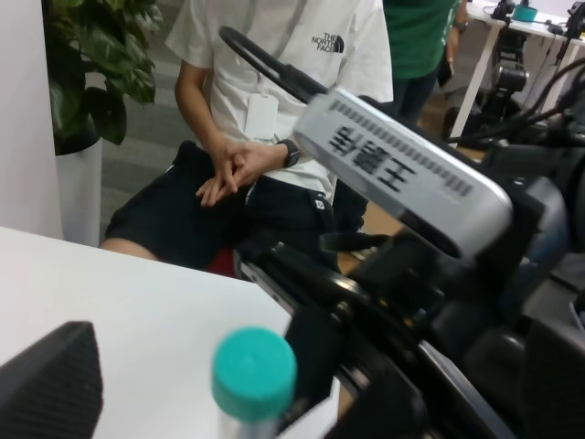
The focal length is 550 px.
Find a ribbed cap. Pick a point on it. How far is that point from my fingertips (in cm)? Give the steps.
Where the fingertips would meet: pixel (312, 358), depth ≈ 12.4 cm
Ribbed cap: pixel (254, 373), depth ≈ 13.6 cm
Forward = object depth − fingertip depth = 13.6 − 12.4 = 1.2 cm
Right of the fingertips ≈ -1.4 cm
Down from the fingertips ≈ 0.7 cm
Straight-line distance = √(forward² + right² + down²) = √(1.2² + (-1.4)² + 0.7²) = 2.0 cm
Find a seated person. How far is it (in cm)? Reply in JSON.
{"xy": [265, 109], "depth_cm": 108.5}
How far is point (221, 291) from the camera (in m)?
0.65
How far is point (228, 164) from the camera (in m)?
1.02
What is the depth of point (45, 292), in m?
0.60
